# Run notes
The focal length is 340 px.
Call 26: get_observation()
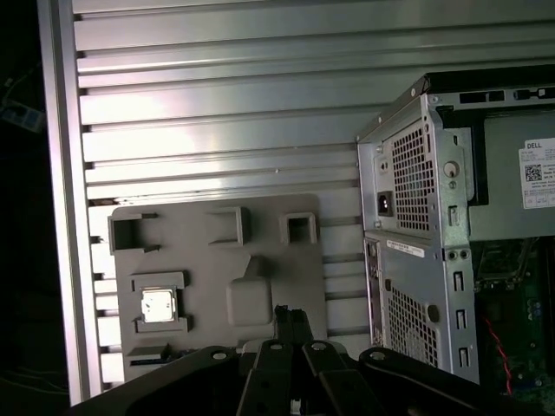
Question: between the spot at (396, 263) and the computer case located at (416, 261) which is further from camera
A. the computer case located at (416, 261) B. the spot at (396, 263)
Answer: B

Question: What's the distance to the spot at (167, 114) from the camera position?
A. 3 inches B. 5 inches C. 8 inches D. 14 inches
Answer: D

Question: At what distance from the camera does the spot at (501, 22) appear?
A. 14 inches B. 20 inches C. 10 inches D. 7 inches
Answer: A

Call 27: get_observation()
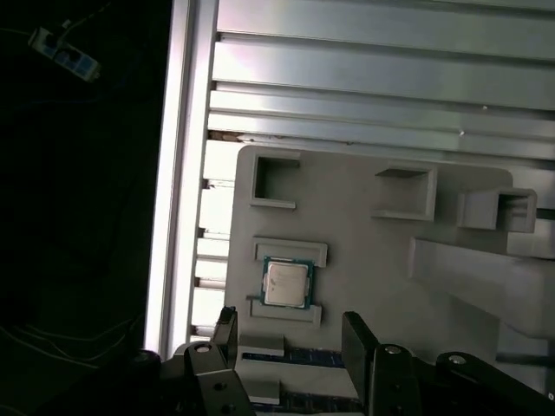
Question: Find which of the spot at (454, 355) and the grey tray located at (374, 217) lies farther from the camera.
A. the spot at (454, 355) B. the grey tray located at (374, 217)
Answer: B

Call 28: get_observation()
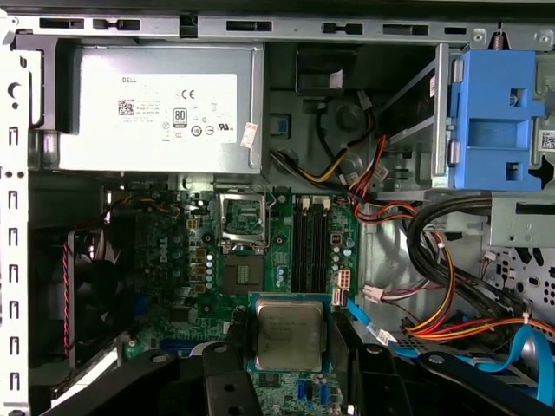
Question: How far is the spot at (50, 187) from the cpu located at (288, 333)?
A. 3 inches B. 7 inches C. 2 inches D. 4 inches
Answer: B

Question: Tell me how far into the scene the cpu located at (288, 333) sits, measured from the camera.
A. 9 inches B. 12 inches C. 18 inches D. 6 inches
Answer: D

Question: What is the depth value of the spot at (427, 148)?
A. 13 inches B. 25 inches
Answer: A

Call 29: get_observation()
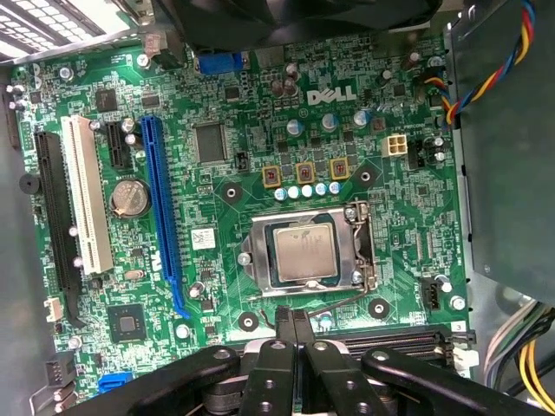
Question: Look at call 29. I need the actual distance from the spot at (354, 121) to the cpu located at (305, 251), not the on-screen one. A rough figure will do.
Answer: 3 inches

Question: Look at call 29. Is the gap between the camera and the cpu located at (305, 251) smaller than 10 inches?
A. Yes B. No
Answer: A

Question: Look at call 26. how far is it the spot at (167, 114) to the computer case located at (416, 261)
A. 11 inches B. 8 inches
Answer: A

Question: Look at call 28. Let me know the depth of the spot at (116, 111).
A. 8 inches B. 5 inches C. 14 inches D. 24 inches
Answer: A

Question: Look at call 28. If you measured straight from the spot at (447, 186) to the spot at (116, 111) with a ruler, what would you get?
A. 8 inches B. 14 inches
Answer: A

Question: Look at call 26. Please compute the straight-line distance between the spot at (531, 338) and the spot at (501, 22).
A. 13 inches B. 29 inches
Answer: A

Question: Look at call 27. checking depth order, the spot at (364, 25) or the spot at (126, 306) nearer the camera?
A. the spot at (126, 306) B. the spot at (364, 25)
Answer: B

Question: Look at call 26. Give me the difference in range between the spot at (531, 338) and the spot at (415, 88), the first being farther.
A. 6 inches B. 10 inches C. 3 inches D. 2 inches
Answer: A

